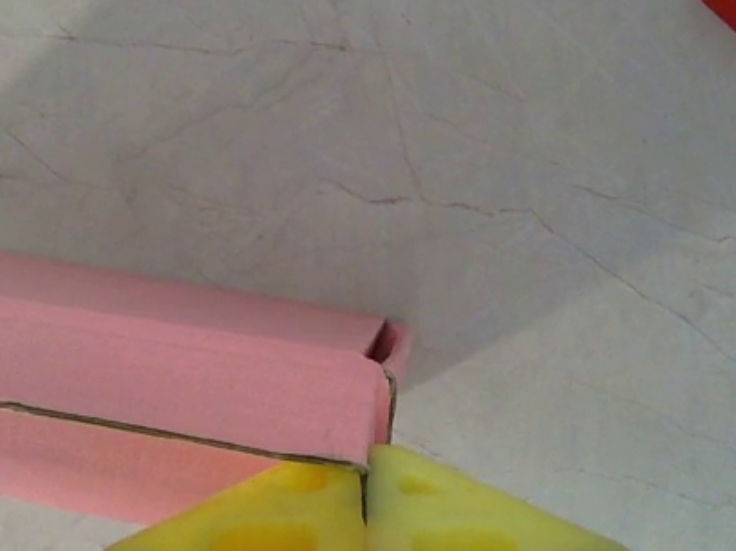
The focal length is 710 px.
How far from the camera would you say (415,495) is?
0.079 metres

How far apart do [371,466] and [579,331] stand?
0.160 metres

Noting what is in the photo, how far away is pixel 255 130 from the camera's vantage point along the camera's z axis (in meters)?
0.236

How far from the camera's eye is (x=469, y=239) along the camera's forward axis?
0.761ft

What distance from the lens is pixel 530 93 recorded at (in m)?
0.229

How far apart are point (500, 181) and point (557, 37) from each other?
5.1 centimetres

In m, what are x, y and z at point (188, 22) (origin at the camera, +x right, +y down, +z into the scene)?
(-0.062, -0.087, 0.237)

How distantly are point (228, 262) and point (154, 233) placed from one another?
28 millimetres

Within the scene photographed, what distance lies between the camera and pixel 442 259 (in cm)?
23.3

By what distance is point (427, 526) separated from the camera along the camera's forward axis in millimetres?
74

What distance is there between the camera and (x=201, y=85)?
0.779 ft

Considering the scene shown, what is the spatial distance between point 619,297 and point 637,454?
0.050 meters

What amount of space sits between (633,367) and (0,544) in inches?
8.66

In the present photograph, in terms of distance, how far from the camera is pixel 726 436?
228mm

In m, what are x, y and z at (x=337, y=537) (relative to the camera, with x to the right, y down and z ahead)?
(-0.003, 0.025, 0.071)

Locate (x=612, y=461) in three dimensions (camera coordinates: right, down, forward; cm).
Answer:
(7.7, 5.8, 23.1)

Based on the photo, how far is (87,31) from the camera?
9.45 inches
